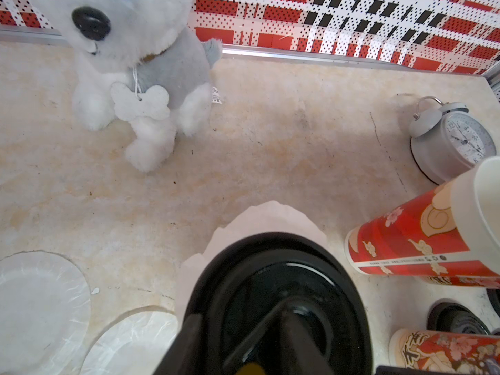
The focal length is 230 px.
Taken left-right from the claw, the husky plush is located 9 cm to the left.
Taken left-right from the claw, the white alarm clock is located 33 cm to the right.
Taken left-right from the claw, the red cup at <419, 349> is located 19 cm to the right.
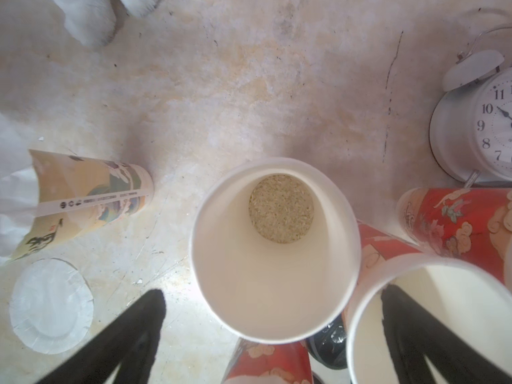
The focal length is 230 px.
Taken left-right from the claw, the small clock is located 23 cm to the right.
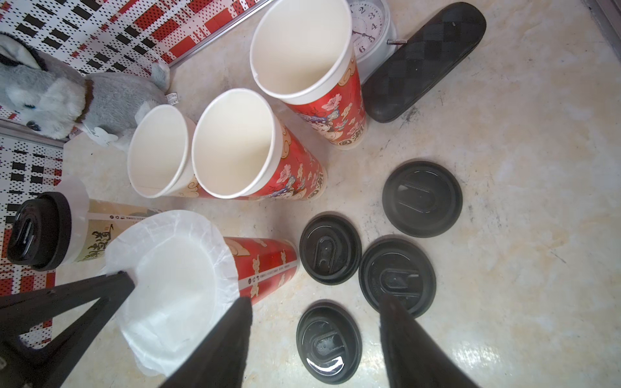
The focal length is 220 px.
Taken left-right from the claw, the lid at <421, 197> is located 13 cm to the right.
